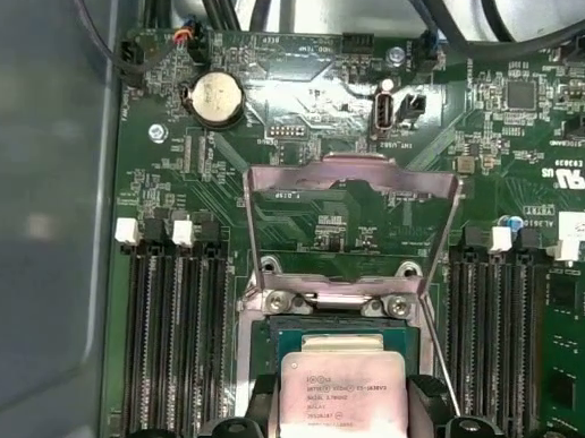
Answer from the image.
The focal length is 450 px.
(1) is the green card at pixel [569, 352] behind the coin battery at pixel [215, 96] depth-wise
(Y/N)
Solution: N.
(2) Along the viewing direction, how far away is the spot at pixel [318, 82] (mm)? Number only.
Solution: 182
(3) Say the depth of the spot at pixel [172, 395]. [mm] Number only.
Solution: 175
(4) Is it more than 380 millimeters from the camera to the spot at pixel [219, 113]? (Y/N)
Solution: N.
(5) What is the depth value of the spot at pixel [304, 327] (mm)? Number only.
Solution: 161
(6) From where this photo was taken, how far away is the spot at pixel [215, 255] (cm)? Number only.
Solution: 17.1
